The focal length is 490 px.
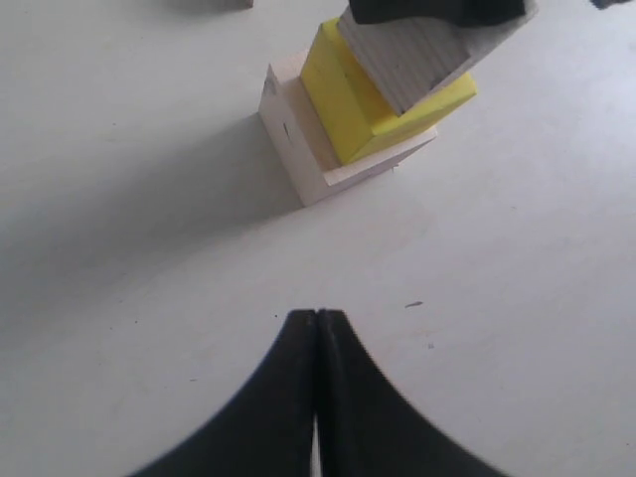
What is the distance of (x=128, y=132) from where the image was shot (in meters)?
0.341

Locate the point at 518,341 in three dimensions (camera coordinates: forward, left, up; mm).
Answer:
(376, -154, -95)

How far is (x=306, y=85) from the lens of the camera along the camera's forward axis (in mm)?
283

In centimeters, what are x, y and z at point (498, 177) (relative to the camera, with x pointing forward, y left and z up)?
(39.4, -14.6, 3.1)

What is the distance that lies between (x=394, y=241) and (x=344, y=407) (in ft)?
0.974

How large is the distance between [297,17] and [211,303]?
22.6 centimetres

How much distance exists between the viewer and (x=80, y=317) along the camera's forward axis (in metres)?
0.317

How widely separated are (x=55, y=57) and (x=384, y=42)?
10.01 inches

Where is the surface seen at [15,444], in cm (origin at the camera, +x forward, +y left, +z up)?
(29.9, 18.2, -13.9)

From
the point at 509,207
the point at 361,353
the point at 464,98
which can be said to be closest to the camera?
the point at 361,353

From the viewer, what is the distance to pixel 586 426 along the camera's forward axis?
37.6cm

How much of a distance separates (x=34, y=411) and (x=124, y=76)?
226 mm

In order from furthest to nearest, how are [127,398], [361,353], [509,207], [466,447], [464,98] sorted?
[509,207], [466,447], [127,398], [464,98], [361,353]

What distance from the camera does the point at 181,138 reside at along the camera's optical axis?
0.348m

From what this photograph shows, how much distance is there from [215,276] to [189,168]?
0.078 metres

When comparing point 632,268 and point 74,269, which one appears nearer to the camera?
point 74,269

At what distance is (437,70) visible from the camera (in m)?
0.182

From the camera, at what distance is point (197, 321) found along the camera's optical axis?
331 millimetres

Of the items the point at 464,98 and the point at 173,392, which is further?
the point at 173,392

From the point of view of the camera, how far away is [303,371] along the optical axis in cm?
8.7

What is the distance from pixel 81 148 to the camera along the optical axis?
0.333 metres

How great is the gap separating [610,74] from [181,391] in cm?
43.3

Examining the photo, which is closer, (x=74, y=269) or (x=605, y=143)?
(x=74, y=269)
